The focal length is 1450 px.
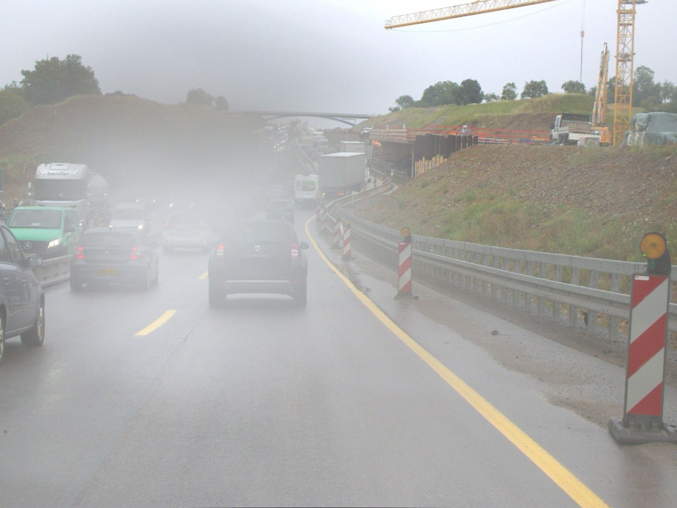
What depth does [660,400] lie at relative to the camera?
34.5 feet

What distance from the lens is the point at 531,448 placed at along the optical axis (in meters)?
10.4

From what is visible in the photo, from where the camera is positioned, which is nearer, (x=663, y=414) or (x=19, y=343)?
(x=663, y=414)

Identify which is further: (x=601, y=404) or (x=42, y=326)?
(x=42, y=326)

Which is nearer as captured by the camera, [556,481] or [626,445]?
[556,481]

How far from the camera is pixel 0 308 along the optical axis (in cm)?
1404

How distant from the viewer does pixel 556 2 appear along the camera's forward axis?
34.5ft

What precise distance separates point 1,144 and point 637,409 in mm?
6820

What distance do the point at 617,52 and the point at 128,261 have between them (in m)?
21.4

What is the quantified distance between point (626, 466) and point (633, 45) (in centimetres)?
301

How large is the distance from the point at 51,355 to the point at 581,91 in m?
8.35

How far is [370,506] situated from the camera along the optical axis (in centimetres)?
797

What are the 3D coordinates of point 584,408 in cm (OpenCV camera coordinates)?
(179, 112, 1059)

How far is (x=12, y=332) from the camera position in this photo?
14.2 meters

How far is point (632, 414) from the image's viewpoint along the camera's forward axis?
10543 millimetres

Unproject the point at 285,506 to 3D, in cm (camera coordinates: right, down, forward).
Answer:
(-29, 139, 805)

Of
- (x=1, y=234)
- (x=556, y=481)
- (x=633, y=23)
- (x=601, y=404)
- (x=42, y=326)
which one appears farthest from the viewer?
(x=42, y=326)

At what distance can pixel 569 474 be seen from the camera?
9.18 meters

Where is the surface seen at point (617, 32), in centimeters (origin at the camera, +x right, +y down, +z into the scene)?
(202, -159, 1054)

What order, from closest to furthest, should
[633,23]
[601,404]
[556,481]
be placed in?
1. [556,481]
2. [633,23]
3. [601,404]

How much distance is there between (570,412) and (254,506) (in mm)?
3430

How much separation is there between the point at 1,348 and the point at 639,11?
7.29 meters

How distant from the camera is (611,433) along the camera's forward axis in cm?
1055
